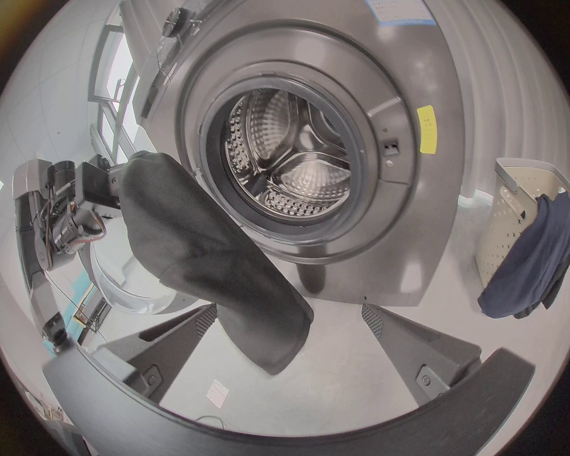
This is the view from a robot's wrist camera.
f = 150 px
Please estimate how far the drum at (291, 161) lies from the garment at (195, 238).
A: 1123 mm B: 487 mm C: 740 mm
B
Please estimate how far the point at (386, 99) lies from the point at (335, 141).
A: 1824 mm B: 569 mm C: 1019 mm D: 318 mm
D
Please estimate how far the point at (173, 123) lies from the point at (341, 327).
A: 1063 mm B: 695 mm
B
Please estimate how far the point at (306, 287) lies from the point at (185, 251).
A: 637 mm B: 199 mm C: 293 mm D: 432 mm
D
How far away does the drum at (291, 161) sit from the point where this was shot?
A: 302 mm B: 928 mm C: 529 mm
C
